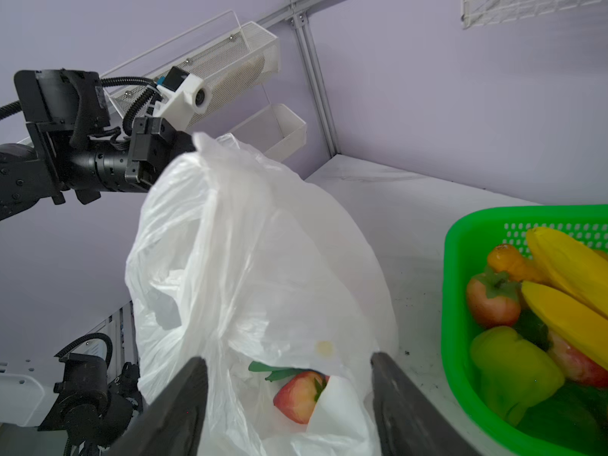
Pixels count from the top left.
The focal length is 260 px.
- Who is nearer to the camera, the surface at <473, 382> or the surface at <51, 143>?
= surface at <51, 143>
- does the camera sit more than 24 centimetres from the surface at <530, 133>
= yes
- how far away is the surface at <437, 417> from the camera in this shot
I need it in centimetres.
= 6.7
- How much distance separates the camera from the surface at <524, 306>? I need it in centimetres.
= 31.4
